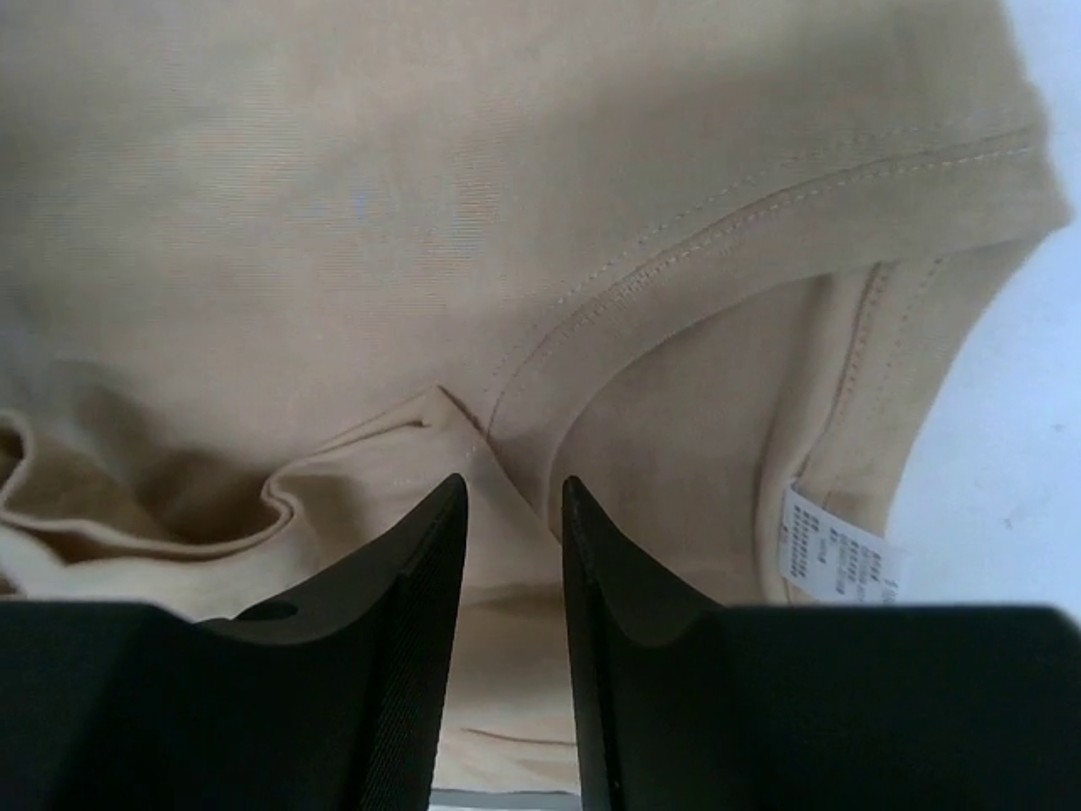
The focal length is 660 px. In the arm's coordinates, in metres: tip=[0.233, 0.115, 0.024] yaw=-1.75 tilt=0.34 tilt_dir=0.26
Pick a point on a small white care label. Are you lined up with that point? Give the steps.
Small white care label: at (836, 544)
Where the gripper would land: (524, 450)
Offset right in the picture ≈ 0.077 m
Offset up in the picture ≈ -0.015 m
Picture right, in the arm's axes = (cos(yaw), sin(yaw)) = (cos(-1.75), sin(-1.75)) = (-0.178, -0.984)
Picture up, in the arm's axes = (-sin(yaw), cos(yaw)) = (0.984, -0.178)
Move = offset right × picture right + offset up × picture up = 0.077 × (-0.178, -0.984) + (-0.015) × (0.984, -0.178) = (-0.028, -0.073) m
Target = tip + move = (0.233, 0.115) + (-0.028, -0.073) = (0.205, 0.042) m
Distance to move = √((-0.028)² + (-0.073)²) = 0.078 m
Lined up (within 0.02 m)? 0.078 ≥ 0.02, so no
